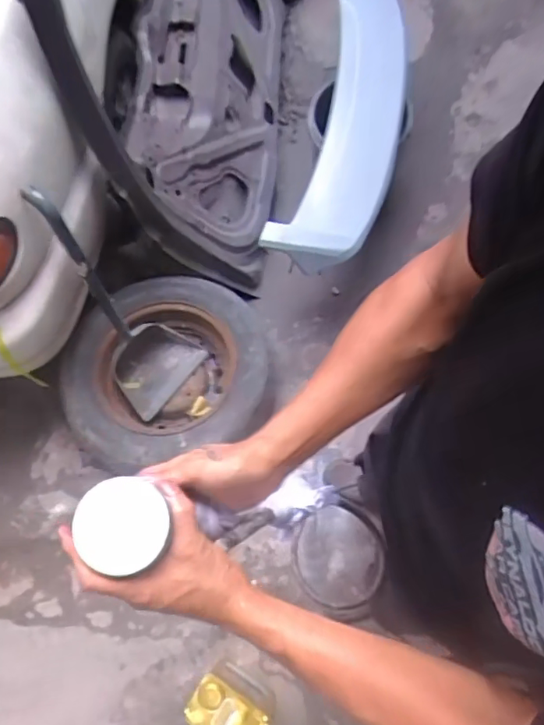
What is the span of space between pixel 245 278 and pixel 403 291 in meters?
1.201

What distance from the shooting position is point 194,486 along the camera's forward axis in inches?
19.42

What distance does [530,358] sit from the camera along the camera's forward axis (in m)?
0.280

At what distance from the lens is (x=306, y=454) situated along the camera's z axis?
1.684ft

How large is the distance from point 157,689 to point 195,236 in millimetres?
1188

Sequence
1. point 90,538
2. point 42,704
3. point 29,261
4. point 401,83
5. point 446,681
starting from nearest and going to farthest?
point 446,681 < point 90,538 < point 29,261 < point 42,704 < point 401,83

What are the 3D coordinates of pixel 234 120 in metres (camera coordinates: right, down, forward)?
(-0.113, -0.706, 1.597)

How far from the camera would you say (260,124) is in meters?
1.705

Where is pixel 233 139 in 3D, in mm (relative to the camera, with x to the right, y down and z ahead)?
(-114, -641, 1574)

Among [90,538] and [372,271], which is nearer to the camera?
[90,538]

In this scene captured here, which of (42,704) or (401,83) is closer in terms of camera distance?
(42,704)

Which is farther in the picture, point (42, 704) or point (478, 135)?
point (478, 135)

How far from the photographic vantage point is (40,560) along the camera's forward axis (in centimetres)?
139.4

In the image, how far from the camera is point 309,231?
1.406 meters

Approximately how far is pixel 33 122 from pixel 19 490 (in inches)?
40.58

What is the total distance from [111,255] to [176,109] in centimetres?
44.0

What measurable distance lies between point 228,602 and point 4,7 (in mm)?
1065

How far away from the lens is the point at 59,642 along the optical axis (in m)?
1.319

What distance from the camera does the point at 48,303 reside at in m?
1.160

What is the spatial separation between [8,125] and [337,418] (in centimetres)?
86.9

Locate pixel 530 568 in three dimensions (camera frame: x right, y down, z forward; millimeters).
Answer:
(137, 110, 278)

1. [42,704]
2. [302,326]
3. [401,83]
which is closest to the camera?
[42,704]

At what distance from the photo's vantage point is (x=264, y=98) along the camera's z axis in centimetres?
179.1
